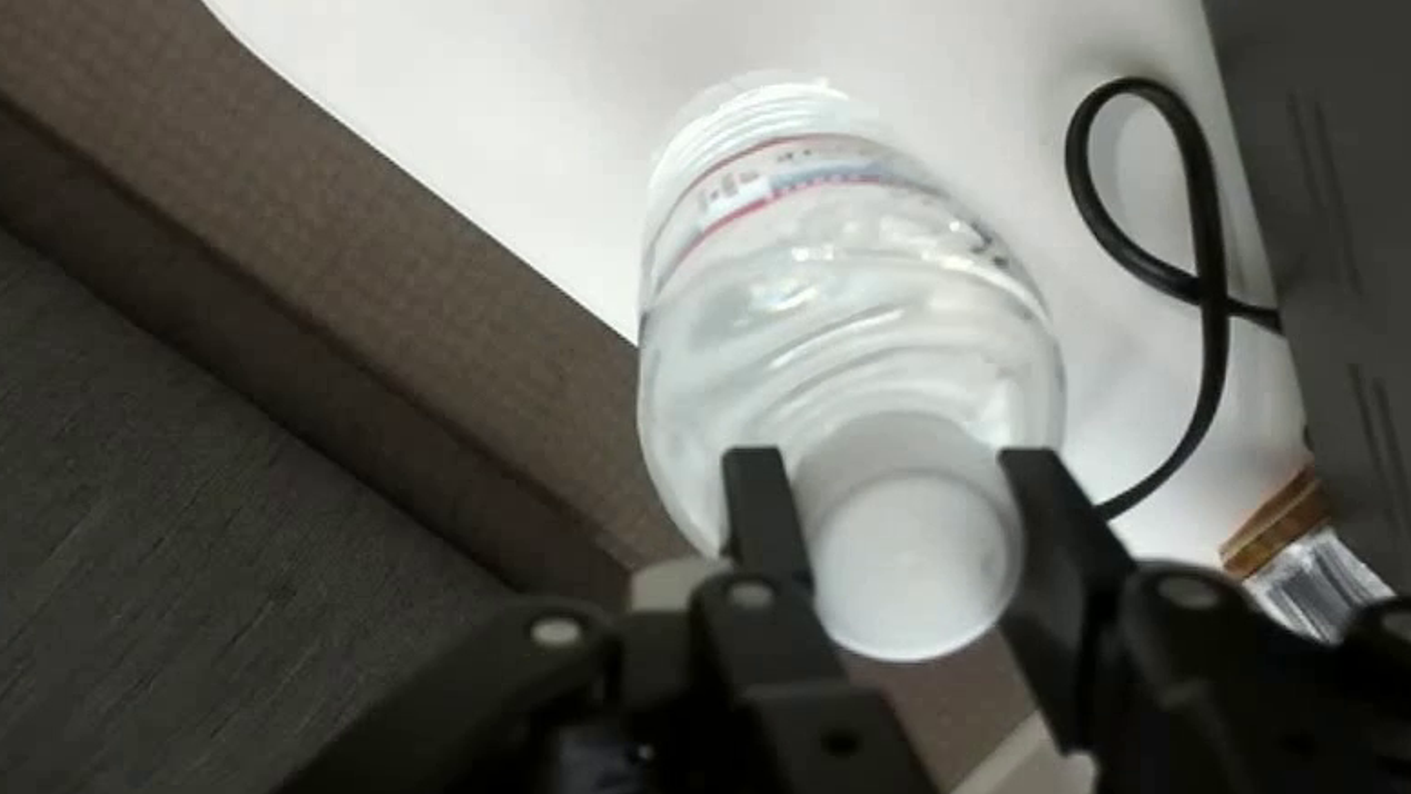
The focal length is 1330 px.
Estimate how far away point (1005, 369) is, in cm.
17.9
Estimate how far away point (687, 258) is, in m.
0.202
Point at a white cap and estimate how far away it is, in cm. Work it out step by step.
Location: (908, 516)
Endpoints: (889, 415), (933, 656)
Apparent span = √((933 - 889)² + (656 - 415)²) = 245 px
Real span ≈ 2.9 cm
Distance = focal length · real span / apparent span = 1330 · 2.9 / 245 = 15.7 cm
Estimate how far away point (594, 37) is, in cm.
35.5
